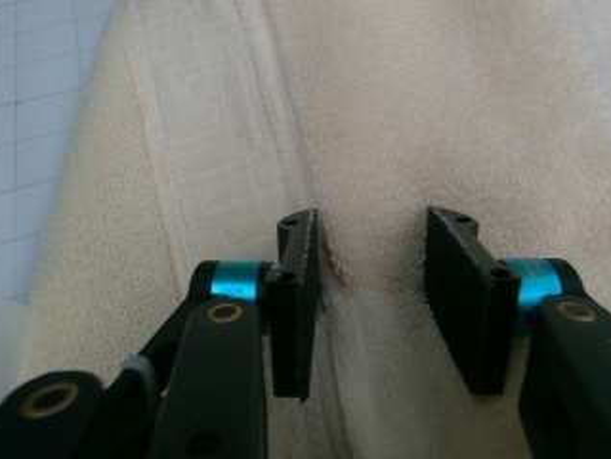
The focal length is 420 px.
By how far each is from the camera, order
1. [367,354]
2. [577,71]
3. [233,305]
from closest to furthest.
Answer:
[233,305] < [367,354] < [577,71]

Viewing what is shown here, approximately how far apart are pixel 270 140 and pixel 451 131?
5.9cm

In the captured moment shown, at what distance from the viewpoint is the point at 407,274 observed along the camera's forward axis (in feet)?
0.341

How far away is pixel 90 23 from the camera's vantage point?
174 mm

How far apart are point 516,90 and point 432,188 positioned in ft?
0.182

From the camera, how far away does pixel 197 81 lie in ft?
0.501

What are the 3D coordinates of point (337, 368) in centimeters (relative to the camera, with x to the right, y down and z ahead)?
(0.7, 3.1, 9.3)

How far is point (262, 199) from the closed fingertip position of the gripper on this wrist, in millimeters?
34

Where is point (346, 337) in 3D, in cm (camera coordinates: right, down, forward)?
(1.0, 2.5, 9.5)

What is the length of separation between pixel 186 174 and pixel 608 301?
0.392 feet

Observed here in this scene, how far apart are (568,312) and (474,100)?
0.094 meters

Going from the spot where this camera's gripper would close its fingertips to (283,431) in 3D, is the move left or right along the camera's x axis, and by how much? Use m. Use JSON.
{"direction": "left", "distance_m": 0.020}

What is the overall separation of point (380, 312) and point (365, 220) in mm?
26

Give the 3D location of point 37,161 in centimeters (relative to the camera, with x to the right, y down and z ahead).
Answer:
(-9.0, -2.3, 14.5)

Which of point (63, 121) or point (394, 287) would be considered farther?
point (63, 121)

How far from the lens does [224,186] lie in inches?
4.96

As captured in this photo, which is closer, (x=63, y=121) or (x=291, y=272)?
(x=291, y=272)

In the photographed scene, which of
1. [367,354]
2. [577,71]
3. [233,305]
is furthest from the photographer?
[577,71]

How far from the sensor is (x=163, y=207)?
121 millimetres

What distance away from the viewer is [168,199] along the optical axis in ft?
0.402

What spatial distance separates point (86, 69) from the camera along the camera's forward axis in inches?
6.34

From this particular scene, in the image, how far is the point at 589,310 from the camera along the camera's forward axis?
2.60 inches

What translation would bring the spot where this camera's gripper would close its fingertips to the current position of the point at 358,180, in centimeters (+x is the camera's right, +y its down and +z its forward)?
(0.0, -2.3, 0.9)

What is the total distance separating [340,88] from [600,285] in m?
0.100

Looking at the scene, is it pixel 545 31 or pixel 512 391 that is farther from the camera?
pixel 545 31

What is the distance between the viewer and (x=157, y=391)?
0.066 metres

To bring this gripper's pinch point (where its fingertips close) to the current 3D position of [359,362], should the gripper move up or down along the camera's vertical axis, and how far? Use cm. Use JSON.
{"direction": "down", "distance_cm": 2.1}
